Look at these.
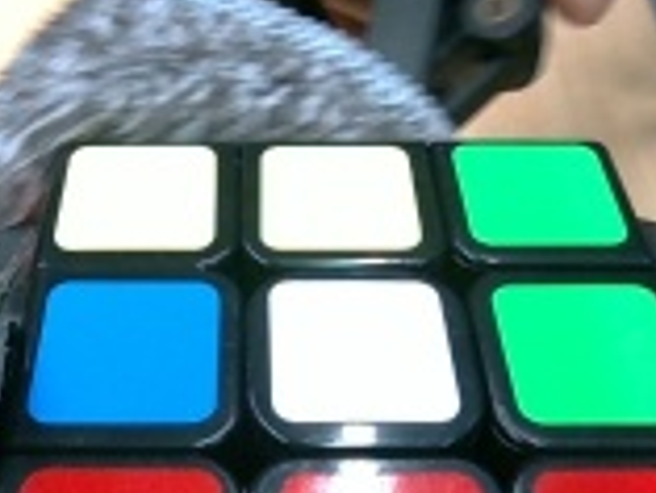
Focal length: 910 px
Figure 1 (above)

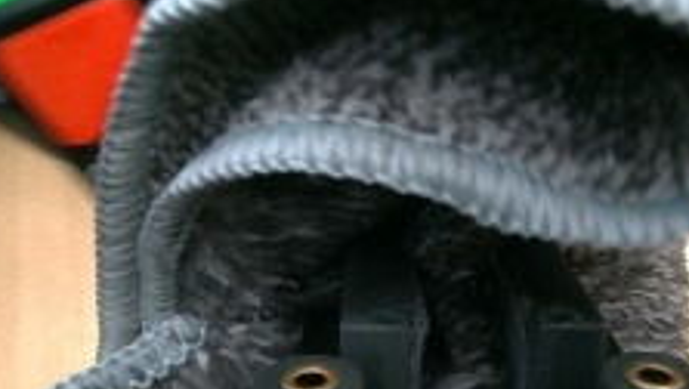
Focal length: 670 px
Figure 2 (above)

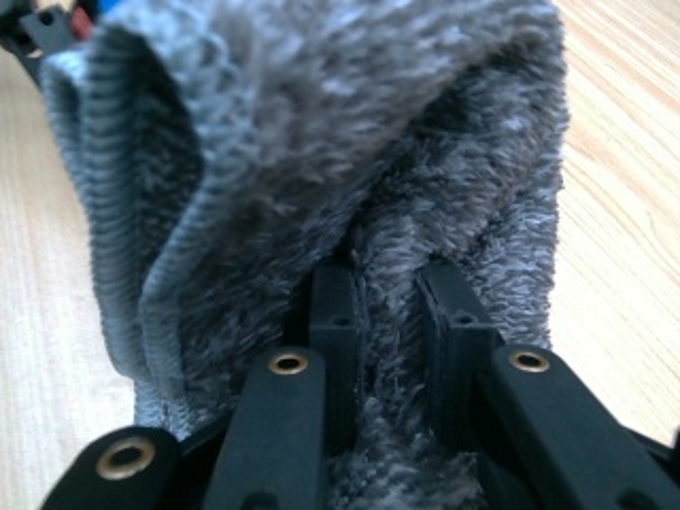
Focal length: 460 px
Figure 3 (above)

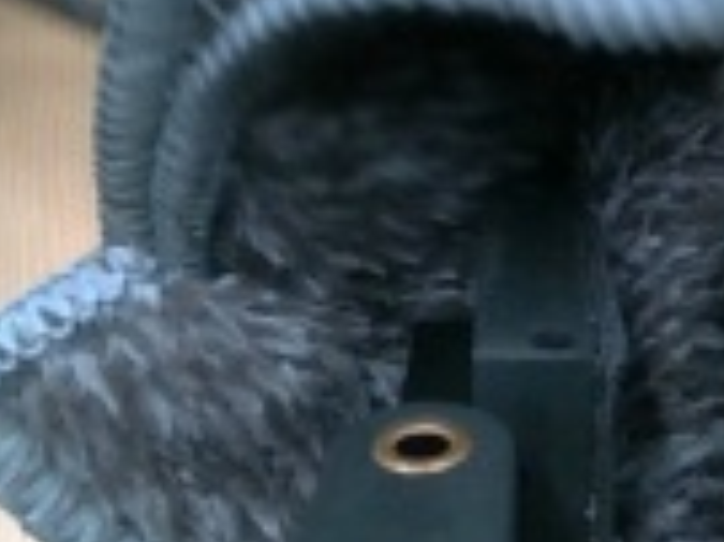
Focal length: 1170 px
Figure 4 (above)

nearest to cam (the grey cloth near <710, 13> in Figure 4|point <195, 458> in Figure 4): the grey cloth near <710, 13> in Figure 4
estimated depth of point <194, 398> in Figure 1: 3.1 in
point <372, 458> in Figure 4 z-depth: 2.8 in
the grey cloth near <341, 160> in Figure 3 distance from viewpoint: 2.8 in
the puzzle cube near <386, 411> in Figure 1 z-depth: 3.1 in
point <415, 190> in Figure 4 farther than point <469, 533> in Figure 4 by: 1.3 in
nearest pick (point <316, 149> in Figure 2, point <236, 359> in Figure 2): point <316, 149> in Figure 2
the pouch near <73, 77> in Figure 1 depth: 4.7 in
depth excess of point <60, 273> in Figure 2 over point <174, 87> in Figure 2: 6.3 in
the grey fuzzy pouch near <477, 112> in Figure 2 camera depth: 2.7 in
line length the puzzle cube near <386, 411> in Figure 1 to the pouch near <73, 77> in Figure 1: 2.7 in
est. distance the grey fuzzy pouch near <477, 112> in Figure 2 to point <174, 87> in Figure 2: 1.3 in
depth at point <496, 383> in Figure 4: 2.9 in
